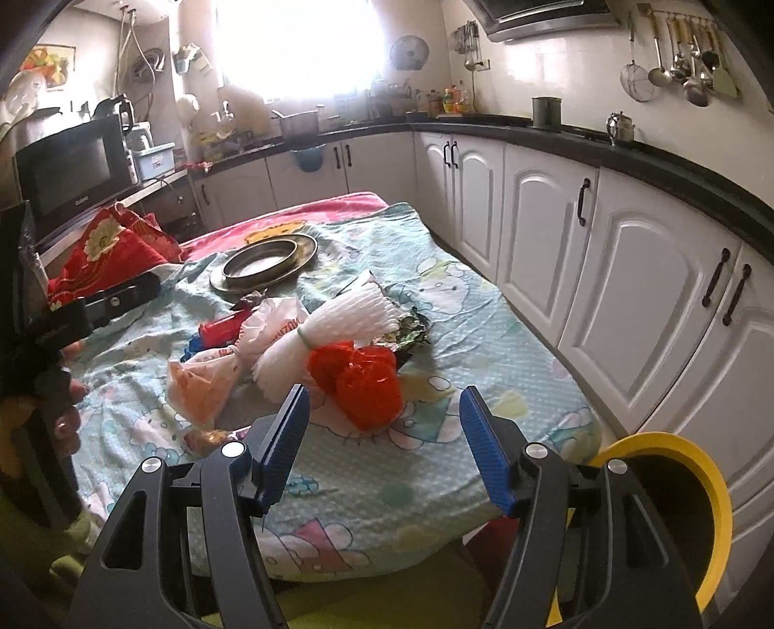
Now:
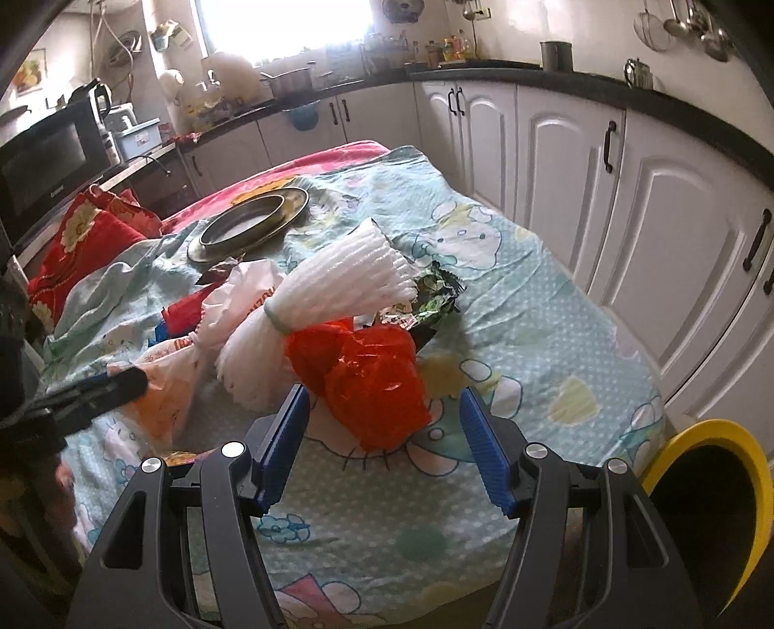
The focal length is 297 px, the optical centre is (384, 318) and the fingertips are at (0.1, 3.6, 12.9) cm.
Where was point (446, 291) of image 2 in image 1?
[419, 328]
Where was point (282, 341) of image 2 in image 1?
[308, 354]
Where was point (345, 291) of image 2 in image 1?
[353, 323]
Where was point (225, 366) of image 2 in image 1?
[261, 370]
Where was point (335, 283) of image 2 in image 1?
[348, 318]
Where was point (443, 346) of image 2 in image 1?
[417, 367]
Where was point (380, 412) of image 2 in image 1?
[372, 407]
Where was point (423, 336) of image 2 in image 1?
[402, 358]
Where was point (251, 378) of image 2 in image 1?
[281, 379]
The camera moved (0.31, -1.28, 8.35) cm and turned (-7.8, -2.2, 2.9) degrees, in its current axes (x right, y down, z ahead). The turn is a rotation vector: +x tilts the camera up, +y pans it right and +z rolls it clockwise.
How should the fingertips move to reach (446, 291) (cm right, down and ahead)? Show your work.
Match in image 1: (419, 328)
Lens distortion: small
Without the rotation = (419, 328) rotated by (7.8, 2.2, -2.9) degrees = (430, 285)
Disparity in x = 430 - 446 = -16 px
Pixels from centre = 430 - 384 = 46 px
Depth = (focal length × move right - pixels from centre × move ahead) / disparity = (297 × 0.31 - 46 × 8.35) / (-16) = (92.07 - 384.1) / (-16) = -292.03 / (-16) = 18.3 cm
Right of the camera = (x - centre x) × depth / focal length = (446 - 384) × 18.3 / 297 = 3.8 cm
Down from the camera = (y - centre y) × depth / focal length = (291 - 318) × 18.3 / 297 = -1.7 cm
Offset = (right, down, depth) - fingertips = (3.8, -1.7, 18.3) - (0.1, 3.6, 12.9) = (3.7, -5.3, 5.4) cm
Between the fingers? no
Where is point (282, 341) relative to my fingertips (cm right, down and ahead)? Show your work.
Match in image 1: (308, 354)
Lens distortion: small
Without the rotation = (308, 354) rotated by (7.8, 2.2, -2.9) degrees = (321, 317)
Disparity in x = 321 - 282 = 39 px
Pixels from centre = 321 - 384 = -63 px
Depth = (focal length × move right - pixels from centre × move ahead) / disparity = (297 × 0.31 - (-63) × 8.35) / 39 = (92.07 - (-526.05)) / 39 = 618.12 / 39 = 15.8 cm
Right of the camera ≈ -5.7 cm
Down from the camera ≈ 1.3 cm
Offset = (right, down, depth) - fingertips = (-5.7, 1.3, 15.8) - (0.1, 3.6, 12.9) = (-5.8, -2.3, 2.9) cm
Between the fingers? no
